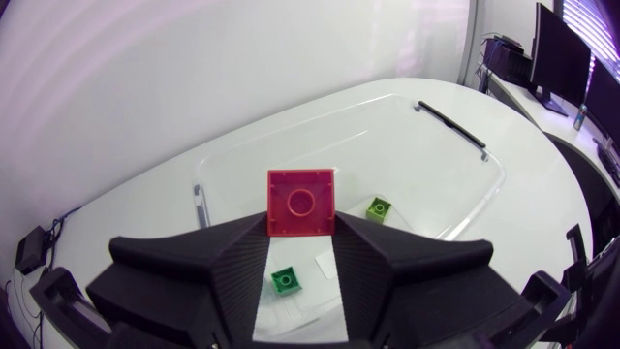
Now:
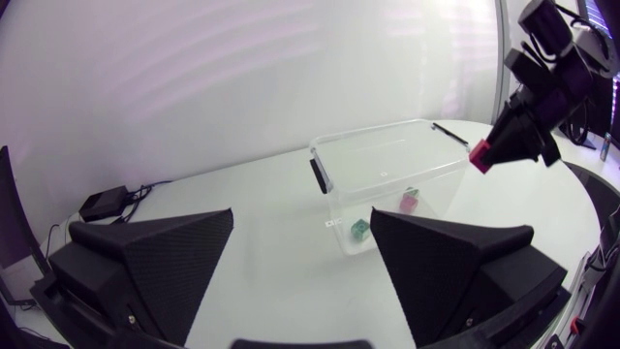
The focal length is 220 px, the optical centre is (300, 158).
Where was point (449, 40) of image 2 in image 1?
out of view
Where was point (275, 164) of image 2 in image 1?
[183, 168]
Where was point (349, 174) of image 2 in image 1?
hidden
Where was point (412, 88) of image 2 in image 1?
[362, 41]
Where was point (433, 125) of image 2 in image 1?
[417, 104]
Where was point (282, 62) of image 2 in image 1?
[174, 23]
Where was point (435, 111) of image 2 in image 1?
[389, 68]
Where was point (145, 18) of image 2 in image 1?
out of view
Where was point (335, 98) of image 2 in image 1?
[256, 61]
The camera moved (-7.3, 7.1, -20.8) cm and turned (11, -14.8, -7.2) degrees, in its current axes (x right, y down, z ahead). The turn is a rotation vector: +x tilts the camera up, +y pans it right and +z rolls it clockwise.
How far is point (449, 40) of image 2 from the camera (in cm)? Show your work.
Same point in image 1: out of view, so can't triangulate
Depth ≈ 74.5 cm
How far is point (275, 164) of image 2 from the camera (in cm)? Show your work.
Same point in image 1: (183, 168)
Lens distortion: too large to triangulate
Depth ≈ 72.2 cm
